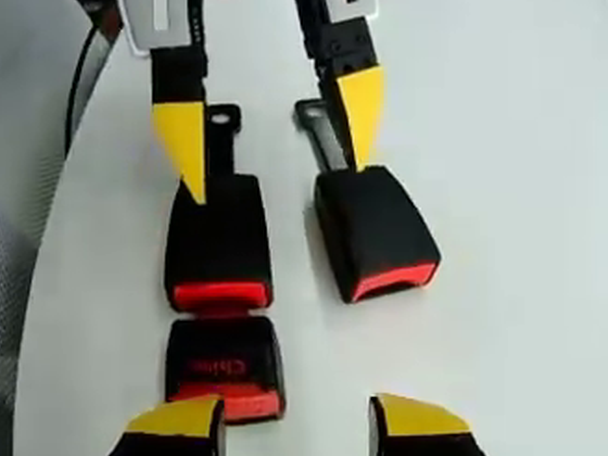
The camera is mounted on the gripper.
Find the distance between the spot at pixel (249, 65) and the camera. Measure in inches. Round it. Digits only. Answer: 12
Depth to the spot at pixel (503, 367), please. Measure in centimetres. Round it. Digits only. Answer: 19
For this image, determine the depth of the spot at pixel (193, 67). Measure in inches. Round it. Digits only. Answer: 5
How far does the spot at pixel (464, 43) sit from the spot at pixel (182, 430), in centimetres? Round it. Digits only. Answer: 44
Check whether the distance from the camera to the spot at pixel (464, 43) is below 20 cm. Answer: no
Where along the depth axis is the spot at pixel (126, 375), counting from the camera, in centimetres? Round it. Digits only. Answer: 16
